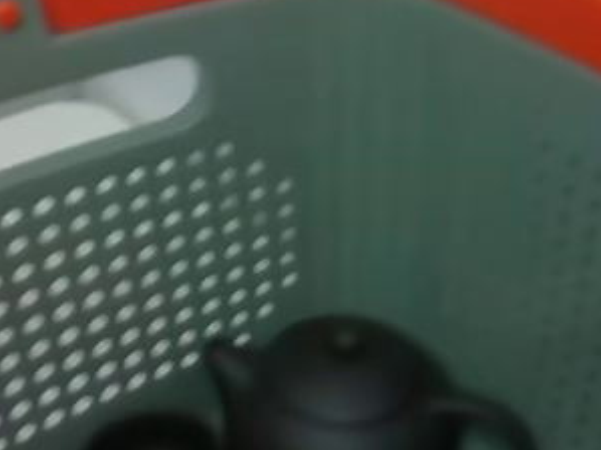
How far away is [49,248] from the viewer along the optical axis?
1.240ft

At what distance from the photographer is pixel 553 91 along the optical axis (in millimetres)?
348

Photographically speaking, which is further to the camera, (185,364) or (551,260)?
(185,364)

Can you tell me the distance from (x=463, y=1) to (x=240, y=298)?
0.136 metres

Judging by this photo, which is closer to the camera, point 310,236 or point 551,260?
point 551,260

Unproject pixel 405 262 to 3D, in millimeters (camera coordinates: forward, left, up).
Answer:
(430, -37, -13)

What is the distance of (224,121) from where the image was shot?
15.35 inches

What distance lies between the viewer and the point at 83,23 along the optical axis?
13.75 inches

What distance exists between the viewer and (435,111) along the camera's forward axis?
38.4cm

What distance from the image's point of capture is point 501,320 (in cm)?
40.5

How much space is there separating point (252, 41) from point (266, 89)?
0.062 ft

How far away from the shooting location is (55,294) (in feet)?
1.271

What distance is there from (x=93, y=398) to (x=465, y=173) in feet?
0.480

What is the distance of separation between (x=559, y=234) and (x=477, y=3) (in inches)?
2.92

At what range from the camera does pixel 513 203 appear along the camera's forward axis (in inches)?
14.76

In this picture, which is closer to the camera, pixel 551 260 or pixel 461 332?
pixel 551 260

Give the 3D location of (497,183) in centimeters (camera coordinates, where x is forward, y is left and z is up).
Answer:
(37.7, -6.2, 1.3)

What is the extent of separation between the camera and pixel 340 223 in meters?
0.428

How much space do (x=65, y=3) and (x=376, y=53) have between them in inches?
3.83

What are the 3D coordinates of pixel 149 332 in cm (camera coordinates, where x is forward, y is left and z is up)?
(41.7, 5.1, -3.6)
